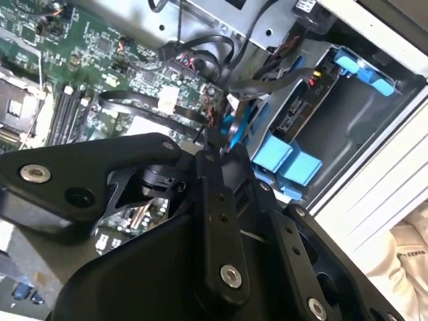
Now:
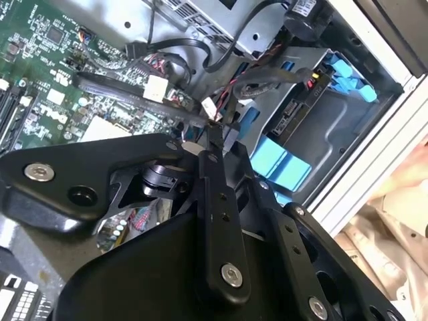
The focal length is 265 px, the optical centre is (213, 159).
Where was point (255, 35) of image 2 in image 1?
[268, 31]
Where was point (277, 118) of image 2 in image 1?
[283, 115]
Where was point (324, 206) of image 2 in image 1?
[376, 197]
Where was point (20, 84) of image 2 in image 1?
[81, 88]
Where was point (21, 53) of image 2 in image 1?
[81, 63]
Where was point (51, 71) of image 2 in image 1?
[102, 75]
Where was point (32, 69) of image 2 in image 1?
[89, 75]
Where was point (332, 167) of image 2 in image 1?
[347, 163]
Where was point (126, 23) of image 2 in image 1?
[161, 26]
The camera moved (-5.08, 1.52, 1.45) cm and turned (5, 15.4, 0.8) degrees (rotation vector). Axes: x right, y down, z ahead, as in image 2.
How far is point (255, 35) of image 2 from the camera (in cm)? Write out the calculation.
In image 1: (268, 31)
Lens distortion: small
Corrected for the turn = (268, 31) rotated by (-5, -15.4, -0.8) degrees = (194, 60)
Disparity in x = 194 - 255 = -61 px
Pixels from centre = 194 - 213 = -19 px
Depth = (focal length * move right - pixels from centre * move ahead) / disparity = (265 * (-5.08) - (-19) * 1.45) / (-61) = (-1346.2 - (-27.55)) / (-61) = -1318.65 / (-61) = 21.6 cm
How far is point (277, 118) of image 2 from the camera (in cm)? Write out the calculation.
In image 1: (283, 115)
Lens distortion: small
Corrected for the turn = (283, 115) rotated by (-5, -15.4, -0.8) degrees = (209, 139)
Disparity in x = 209 - 277 = -68 px
Pixels from centre = 209 - 213 = -4 px
Depth = (focal length * move right - pixels from centre * move ahead) / disparity = (265 * (-5.08) - (-4) * 1.45) / (-68) = (-1346.2 - (-5.8)) / (-68) = -1340.4 / (-68) = 19.7 cm
